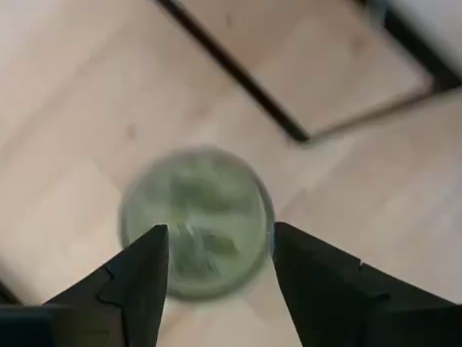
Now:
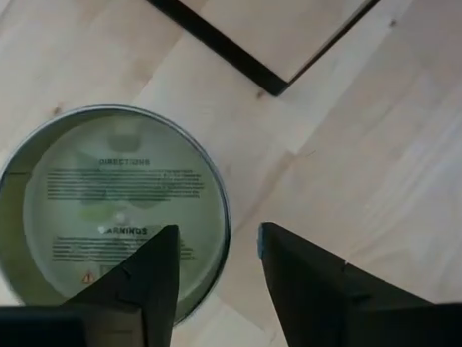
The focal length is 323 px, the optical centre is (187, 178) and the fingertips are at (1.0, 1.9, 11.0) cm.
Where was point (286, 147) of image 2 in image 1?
[302, 185]
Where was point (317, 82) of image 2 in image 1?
[331, 139]
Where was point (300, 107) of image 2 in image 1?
[316, 157]
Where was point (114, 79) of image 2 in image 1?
[178, 113]
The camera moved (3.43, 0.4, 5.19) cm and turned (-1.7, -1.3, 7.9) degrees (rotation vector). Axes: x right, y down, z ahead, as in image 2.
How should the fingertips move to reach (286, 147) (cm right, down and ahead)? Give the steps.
Match in image 1: (302, 185)
Lens distortion: small
Without the rotation = (302, 185) rotated by (1.7, 1.3, -7.9) degrees = (310, 159)
Parallax in x = 310 - 286 = 24 px
Pixels from centre = 310 - 187 = 123 px
Depth = (focal length * move right - pixels from centre * move ahead) / parallax = (323 * 3.43 - 123 * 5.19) / 24 = (1107.89 - 638.37) / 24 = 469.52 / 24 = 19.6 cm
Right of the camera = (x - centre x) * depth / focal length = (286 - 187) * 19.6 / 323 = 6.0 cm
Down from the camera = (y - centre y) * depth / focal length = (147 - 178) * 19.6 / 323 = -1.9 cm
From the fingertips = (right, down, depth) - fingertips = (6.0, -1.9, 19.6) - (1.0, 1.9, 11.0) = (5.0, -3.8, 8.6) cm
If I closed now, would that point be between the fingertips? no
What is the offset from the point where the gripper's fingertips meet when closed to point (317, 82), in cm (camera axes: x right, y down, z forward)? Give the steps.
Match in image 1: (331, 139)
Lens distortion: small
Without the rotation = (331, 139) rotated by (1.7, 1.3, -7.9) degrees = (333, 109)
Parallax in y = 109 - 82 = 27 px
Pixels from centre = 109 - 178 = -69 px
Depth = (focal length * move down - pixels from centre * move ahead) / parallax = (323 * 0.4 - (-69) * 5.19) / 27 = (129.2 - (-358.11)) / 27 = 487.31 / 27 = 18.0 cm
Right of the camera = (x - centre x) * depth / focal length = (317 - 187) * 18.0 / 323 = 7.2 cm
Down from the camera = (y - centre y) * depth / focal length = (82 - 178) * 18.0 / 323 = -5.3 cm
From the fingertips = (right, down, depth) - fingertips = (7.2, -5.3, 18.0) - (1.0, 1.9, 11.0) = (6.2, -7.2, 7.0) cm
If I closed now, would that point be between the fingertips? no
